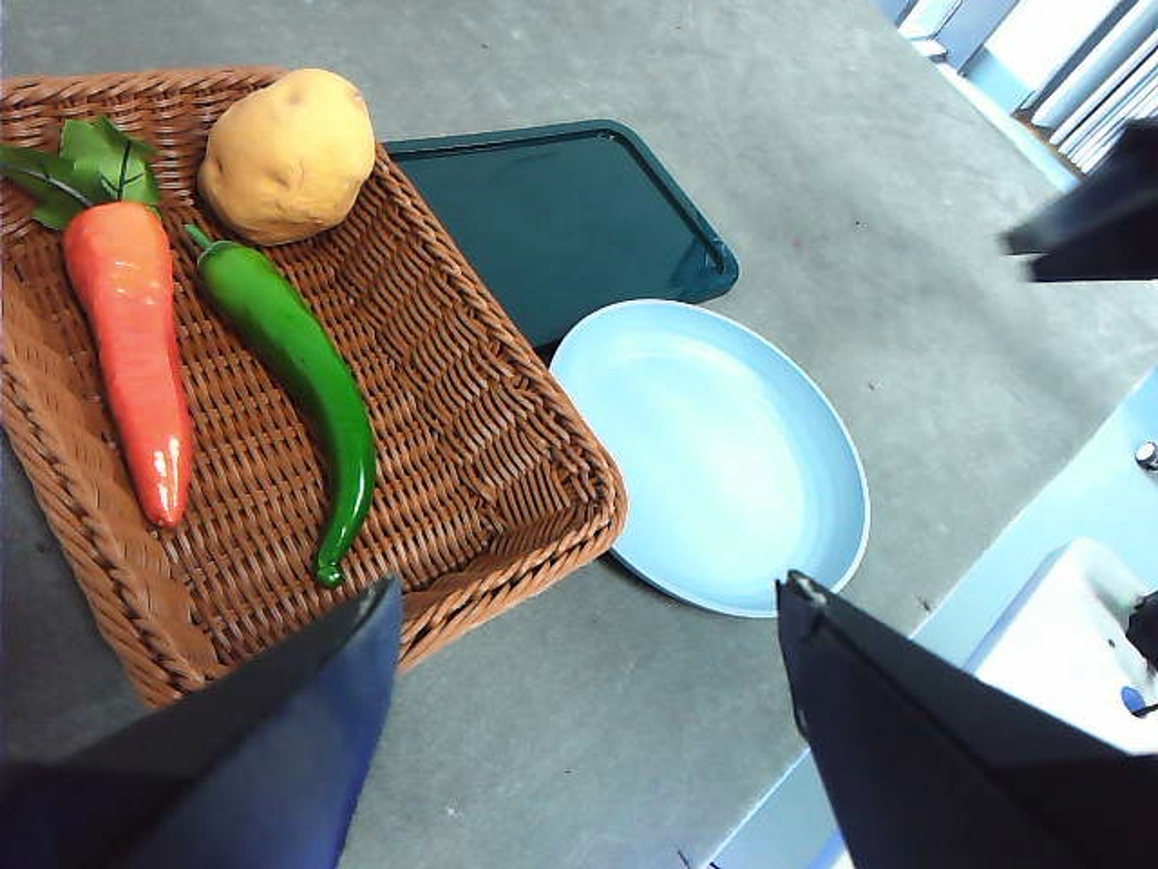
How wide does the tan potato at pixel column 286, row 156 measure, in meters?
0.084 meters
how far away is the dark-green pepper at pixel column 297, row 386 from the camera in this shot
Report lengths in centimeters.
35.3 centimeters
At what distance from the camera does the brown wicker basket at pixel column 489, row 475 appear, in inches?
15.1 inches
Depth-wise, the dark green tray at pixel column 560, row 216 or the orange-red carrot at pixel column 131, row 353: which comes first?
the orange-red carrot
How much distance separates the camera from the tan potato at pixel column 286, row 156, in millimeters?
359 millimeters
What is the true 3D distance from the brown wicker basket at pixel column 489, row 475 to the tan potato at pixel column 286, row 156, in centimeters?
16.5 centimeters
